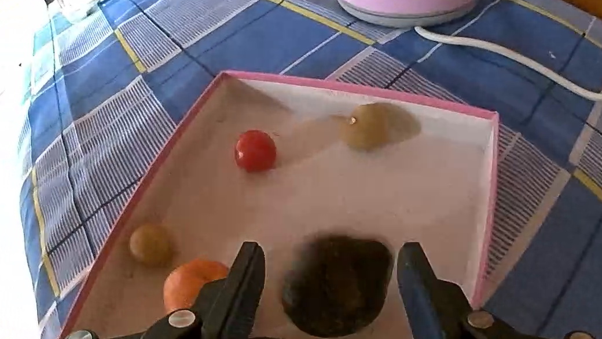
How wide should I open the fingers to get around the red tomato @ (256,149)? 0.025 m or so.
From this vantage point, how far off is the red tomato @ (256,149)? 0.207 m or so.
